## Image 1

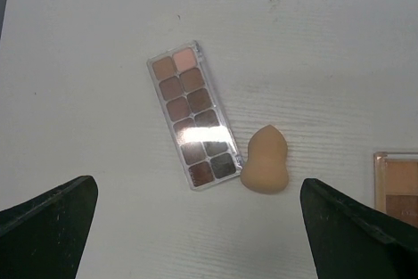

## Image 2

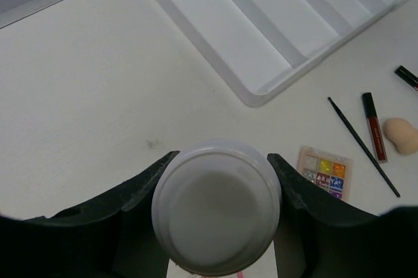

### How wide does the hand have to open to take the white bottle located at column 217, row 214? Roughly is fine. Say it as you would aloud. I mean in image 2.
Four centimetres.

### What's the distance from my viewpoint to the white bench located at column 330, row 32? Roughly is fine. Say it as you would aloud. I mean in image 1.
Thirty centimetres.

